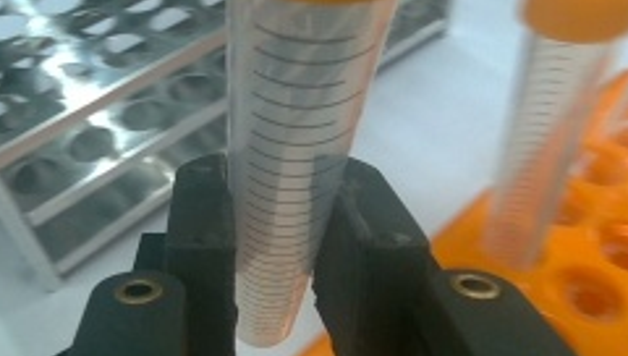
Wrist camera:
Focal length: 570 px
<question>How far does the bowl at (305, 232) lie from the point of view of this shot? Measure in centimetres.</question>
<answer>can't see any bowl</answer>
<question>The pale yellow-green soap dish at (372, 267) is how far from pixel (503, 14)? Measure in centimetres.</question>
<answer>not in frame</answer>
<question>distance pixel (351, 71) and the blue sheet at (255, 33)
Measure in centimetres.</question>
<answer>not visible</answer>
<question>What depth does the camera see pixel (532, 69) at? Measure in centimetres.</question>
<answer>12.5 cm</answer>
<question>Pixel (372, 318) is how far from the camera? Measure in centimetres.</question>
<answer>8.1 cm</answer>
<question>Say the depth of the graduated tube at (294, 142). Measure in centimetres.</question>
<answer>7.2 cm</answer>
